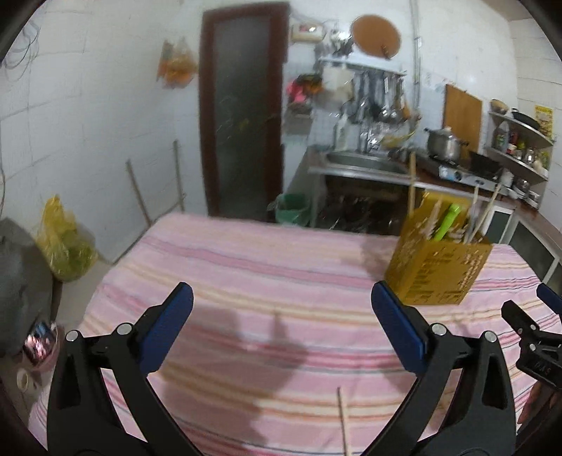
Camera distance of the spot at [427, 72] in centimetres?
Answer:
I'd say 101.0 centimeters.
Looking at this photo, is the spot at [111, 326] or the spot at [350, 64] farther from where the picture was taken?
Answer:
The spot at [350, 64] sits farther back.
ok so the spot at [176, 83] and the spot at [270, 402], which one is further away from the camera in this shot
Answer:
The spot at [176, 83] is further away.
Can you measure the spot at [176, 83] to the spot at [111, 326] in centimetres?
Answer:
168.3 centimeters
